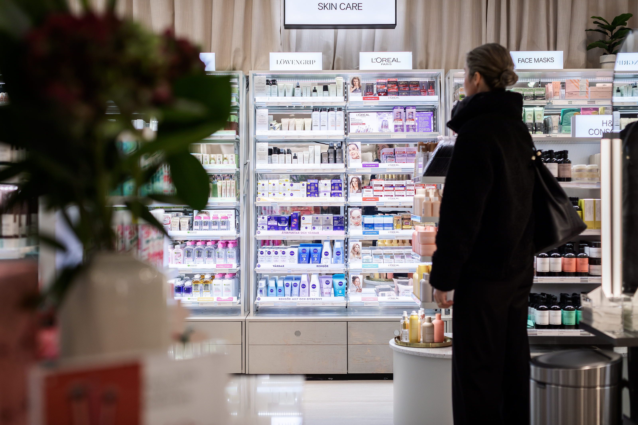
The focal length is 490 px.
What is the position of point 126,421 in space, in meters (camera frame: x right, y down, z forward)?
(-0.23, 0.26, 0.60)

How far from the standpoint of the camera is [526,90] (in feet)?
13.6

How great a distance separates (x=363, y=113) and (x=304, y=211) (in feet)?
3.39

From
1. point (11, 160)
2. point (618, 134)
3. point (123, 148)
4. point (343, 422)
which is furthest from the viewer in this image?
point (343, 422)

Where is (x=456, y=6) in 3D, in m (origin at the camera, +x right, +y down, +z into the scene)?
(1.29, -1.93, 4.57)

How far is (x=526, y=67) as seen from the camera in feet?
13.4

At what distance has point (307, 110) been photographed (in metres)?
4.52

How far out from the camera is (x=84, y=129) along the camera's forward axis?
0.58 meters

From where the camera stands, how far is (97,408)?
1.91 feet

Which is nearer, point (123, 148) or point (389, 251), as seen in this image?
point (123, 148)

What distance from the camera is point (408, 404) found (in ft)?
9.22

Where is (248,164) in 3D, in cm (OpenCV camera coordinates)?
(-61, -41, 424)

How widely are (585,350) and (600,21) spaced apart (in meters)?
3.72

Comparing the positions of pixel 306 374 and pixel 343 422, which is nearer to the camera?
pixel 343 422

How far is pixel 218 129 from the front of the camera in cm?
65

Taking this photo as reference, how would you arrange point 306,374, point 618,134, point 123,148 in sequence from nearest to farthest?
point 123,148 → point 618,134 → point 306,374

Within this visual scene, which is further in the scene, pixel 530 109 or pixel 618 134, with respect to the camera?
pixel 530 109

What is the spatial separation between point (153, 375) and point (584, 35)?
5117 mm

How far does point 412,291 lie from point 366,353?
2.22 feet

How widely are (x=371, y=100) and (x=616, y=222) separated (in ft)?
8.33

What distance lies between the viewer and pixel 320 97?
14.0 ft

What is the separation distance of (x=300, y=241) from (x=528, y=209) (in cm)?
281

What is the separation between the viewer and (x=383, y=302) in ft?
14.0
